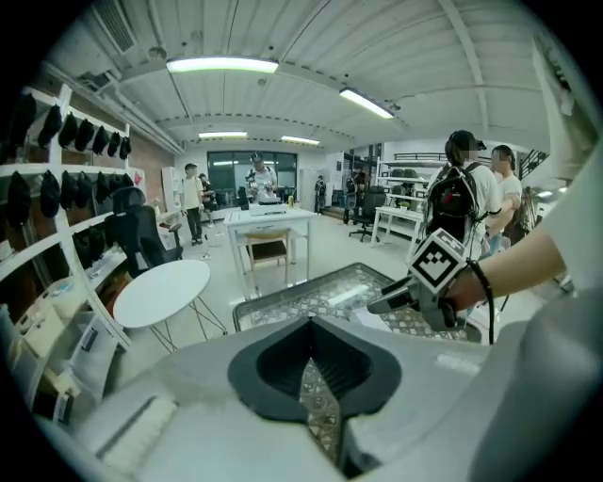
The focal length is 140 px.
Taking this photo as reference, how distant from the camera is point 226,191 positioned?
4.21m

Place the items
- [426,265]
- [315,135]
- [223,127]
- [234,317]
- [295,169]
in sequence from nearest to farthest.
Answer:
[426,265], [234,317], [223,127], [315,135], [295,169]

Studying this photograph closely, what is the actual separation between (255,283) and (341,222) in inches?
124.44

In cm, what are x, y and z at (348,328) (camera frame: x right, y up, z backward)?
(2.9, -5.7, -8.6)

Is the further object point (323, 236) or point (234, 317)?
point (323, 236)

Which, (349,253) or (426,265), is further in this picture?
(349,253)

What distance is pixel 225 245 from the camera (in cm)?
248.2

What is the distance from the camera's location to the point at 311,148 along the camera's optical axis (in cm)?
472.8

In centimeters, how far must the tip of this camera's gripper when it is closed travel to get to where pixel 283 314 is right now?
36.3

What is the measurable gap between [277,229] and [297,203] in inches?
159.66

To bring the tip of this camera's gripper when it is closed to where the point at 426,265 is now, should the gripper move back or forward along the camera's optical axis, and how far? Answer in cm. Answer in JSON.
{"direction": "forward", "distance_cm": 6.1}

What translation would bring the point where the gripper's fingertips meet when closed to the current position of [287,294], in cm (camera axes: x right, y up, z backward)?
(-7.0, -13.0, -39.2)

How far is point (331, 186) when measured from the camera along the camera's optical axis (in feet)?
16.70

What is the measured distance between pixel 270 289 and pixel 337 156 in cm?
567.4

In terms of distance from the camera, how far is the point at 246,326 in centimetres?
37.2

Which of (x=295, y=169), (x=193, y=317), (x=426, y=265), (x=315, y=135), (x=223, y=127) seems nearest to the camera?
(x=426, y=265)

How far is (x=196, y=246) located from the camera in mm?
2411

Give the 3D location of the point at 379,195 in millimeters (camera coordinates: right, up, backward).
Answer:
(1474, 978, -2543)

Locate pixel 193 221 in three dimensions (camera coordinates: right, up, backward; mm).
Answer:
(-2206, 454, -2378)

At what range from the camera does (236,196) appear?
14.424 ft

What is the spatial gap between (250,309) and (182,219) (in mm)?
3616

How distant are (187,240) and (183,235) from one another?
0.674ft

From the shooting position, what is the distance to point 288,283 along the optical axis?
1522 mm

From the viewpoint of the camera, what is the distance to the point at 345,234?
3.05m

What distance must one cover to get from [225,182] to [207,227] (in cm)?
166.7

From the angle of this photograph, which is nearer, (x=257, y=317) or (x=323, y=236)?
(x=257, y=317)

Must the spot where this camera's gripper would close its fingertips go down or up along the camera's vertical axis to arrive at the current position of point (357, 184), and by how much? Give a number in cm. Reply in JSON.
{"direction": "up", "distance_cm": 154.6}
